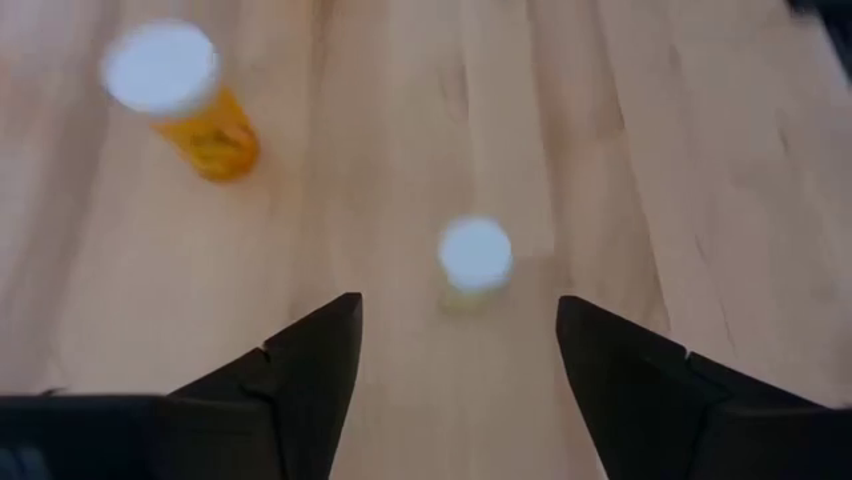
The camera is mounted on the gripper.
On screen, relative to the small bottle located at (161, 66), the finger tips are lower.
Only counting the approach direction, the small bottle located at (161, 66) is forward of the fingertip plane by 9.3 cm.
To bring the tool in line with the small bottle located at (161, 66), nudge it left.
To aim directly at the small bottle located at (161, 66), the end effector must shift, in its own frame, up.
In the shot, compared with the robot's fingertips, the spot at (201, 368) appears lower.
